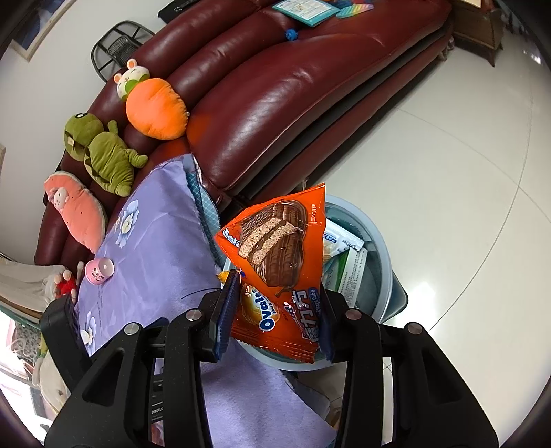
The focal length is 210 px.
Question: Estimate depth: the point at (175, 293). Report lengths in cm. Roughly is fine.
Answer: 26 centimeters

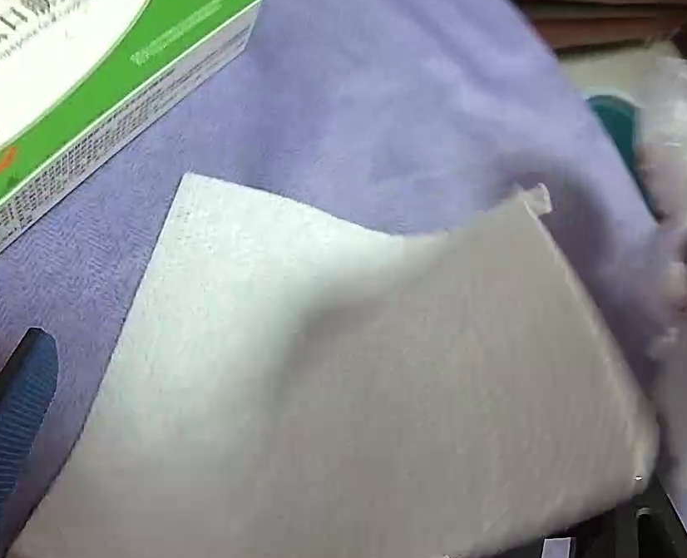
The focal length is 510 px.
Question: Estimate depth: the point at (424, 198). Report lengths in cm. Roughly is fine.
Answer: 20 centimeters

